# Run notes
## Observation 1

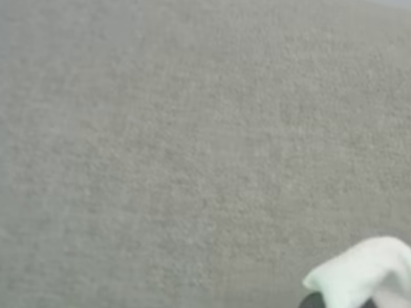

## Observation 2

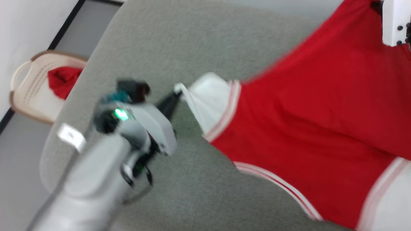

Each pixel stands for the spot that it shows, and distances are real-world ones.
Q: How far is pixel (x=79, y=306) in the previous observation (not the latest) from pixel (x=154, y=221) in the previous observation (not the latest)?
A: approximately 0.039 meters
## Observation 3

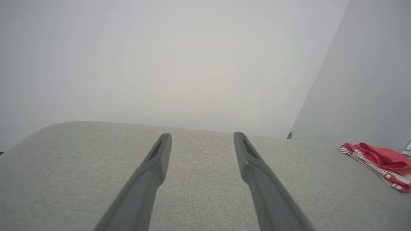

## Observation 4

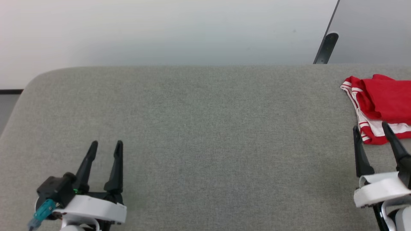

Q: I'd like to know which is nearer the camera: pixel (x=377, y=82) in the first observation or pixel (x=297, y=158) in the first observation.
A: pixel (x=297, y=158) in the first observation
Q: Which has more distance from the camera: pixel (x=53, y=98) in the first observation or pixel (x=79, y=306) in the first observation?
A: pixel (x=53, y=98) in the first observation
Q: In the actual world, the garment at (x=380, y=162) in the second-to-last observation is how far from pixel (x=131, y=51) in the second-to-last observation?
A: approximately 0.809 meters
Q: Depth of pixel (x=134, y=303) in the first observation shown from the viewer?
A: approximately 0.168 meters
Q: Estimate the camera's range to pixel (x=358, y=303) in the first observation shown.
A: approximately 0.084 meters
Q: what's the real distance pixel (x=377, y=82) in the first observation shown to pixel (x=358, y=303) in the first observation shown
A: approximately 0.195 meters
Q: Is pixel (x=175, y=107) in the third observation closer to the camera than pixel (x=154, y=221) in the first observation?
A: no
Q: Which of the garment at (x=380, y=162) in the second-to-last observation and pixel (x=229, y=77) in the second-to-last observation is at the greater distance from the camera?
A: pixel (x=229, y=77) in the second-to-last observation
